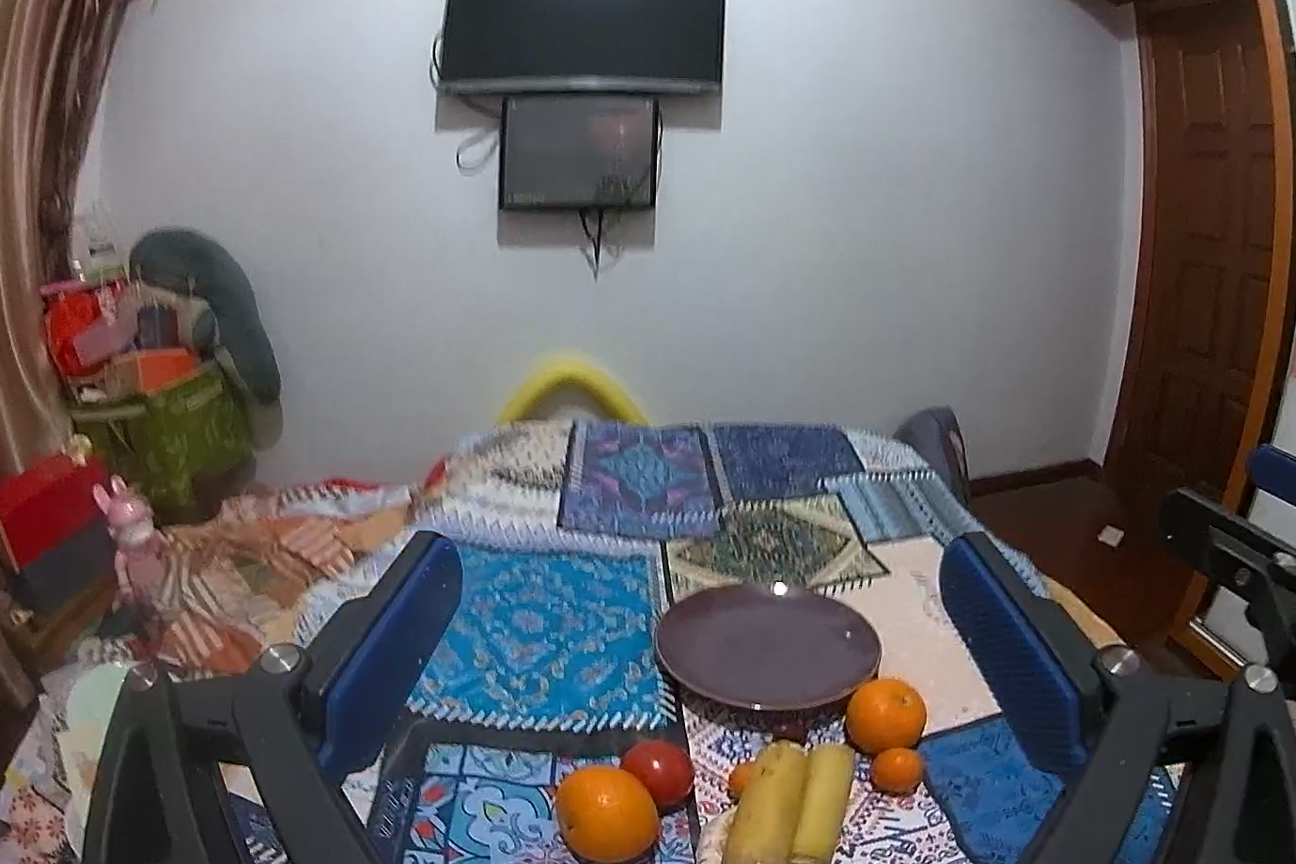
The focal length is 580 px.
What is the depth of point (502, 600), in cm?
49.4
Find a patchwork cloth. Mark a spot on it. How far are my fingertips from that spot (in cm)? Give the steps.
Where the fingertips would meet: pixel (702, 522), depth ≈ 13.1 cm
Patchwork cloth: pixel (631, 479), depth ≈ 76.4 cm
Ahead = object depth - fingertip depth = 76.4 - 13.1 = 63.3 cm
Right of the fingertips ≈ -9.7 cm
Down from the fingertips ≈ 11.0 cm
Total distance = sqrt(ahead^2 + right^2 + down^2) = sqrt(63.3^2 + (-9.7)^2 + 11.0^2) = 65.0 cm
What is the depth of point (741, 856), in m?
0.226
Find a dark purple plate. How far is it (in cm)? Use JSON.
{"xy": [745, 645], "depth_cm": 47.6}
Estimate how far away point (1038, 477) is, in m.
2.011
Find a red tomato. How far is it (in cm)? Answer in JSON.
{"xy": [662, 764], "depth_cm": 30.8}
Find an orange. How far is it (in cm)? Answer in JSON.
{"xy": [604, 810], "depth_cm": 25.5}
